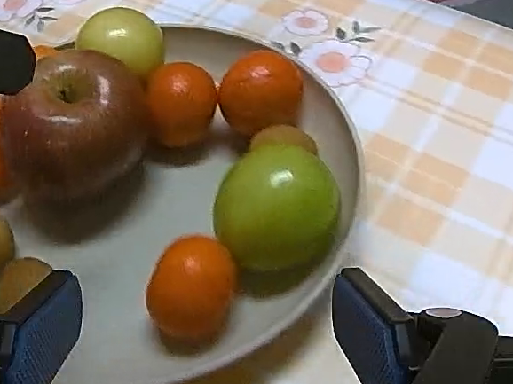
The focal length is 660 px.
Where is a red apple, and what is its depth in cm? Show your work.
Location: (76, 129)
Edges: (75, 50), (75, 200)
Size in the image = 200 − 50 = 150 px
Physical size ≈ 6.2 cm
Distance from the camera = focal length × physical size / size in the image = 660 × 6.2 / 150 = 27.3 cm
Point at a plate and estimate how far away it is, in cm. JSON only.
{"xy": [111, 241], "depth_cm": 27.5}
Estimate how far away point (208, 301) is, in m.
0.220
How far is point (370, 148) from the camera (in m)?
0.304
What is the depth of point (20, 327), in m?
0.101
